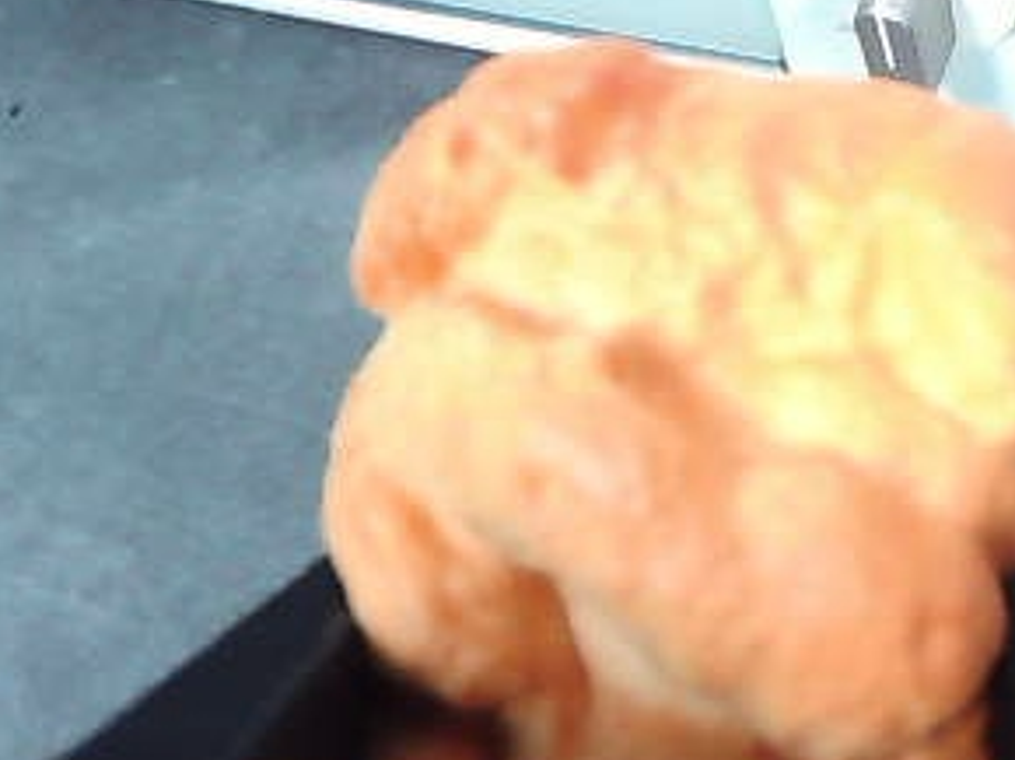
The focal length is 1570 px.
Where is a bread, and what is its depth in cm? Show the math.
Location: (712, 415)
Endpoints: (328, 495), (1000, 596)
Apparent size = √((1000 − 328)² + (596 − 495)²) = 680 px
Actual size ≈ 4.1 cm
Distance from the camera = focal length × actual size / apparent size = 1570 × 4.1 / 680 = 9.5 cm
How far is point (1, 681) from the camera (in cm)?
33.3
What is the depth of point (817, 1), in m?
0.290
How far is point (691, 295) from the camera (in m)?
0.094
